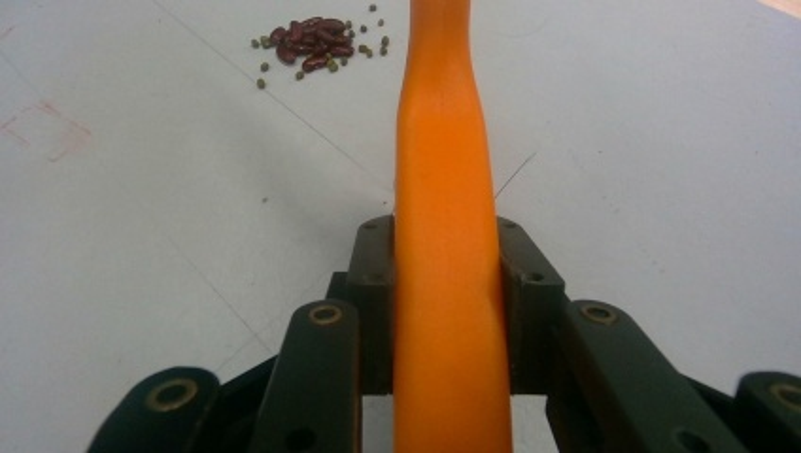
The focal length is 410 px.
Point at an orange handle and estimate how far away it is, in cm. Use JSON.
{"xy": [452, 370], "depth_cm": 7.6}
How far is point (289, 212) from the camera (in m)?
0.201
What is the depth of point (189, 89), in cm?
23.6
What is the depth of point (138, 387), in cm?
5.8
